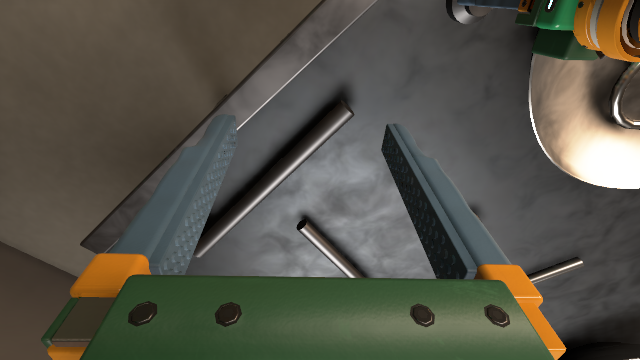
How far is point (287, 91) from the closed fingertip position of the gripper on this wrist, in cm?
26.5

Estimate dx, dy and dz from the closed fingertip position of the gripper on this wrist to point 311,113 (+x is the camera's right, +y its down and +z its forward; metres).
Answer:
(-0.008, -0.069, 0.263)

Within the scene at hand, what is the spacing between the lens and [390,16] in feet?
1.193

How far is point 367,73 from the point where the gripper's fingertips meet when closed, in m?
0.271

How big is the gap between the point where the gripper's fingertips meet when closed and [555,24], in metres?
0.194

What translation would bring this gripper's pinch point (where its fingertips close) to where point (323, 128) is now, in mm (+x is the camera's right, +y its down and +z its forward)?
(10, -45, 248)

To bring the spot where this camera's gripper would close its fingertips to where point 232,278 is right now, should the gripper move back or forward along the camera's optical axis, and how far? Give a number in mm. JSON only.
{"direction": "back", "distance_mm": 104}

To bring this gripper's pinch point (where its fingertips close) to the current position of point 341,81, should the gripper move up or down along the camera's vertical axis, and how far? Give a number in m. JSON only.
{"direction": "up", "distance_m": 0.107}

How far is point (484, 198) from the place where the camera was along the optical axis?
531 millimetres

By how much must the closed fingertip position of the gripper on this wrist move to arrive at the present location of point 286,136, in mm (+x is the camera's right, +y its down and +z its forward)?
(-45, -39, 282)

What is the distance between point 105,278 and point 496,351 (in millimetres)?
82

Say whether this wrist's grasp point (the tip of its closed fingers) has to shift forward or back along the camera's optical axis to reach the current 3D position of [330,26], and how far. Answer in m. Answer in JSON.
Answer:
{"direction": "forward", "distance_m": 0.199}

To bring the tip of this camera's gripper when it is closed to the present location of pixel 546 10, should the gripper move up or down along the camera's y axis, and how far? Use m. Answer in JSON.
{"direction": "up", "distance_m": 0.095}

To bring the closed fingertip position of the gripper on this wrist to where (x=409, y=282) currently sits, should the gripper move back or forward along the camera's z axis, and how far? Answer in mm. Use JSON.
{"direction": "back", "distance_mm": 102}

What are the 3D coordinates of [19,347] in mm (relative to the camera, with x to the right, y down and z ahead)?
(-1417, 790, 1413)

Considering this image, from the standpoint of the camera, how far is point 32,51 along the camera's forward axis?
1076 mm

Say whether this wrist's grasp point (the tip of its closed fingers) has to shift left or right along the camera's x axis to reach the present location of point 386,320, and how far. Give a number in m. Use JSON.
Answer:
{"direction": "right", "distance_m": 0.017}

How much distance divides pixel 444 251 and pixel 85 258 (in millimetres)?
2121

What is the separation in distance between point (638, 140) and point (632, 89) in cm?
8.7

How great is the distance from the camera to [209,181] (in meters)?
0.116
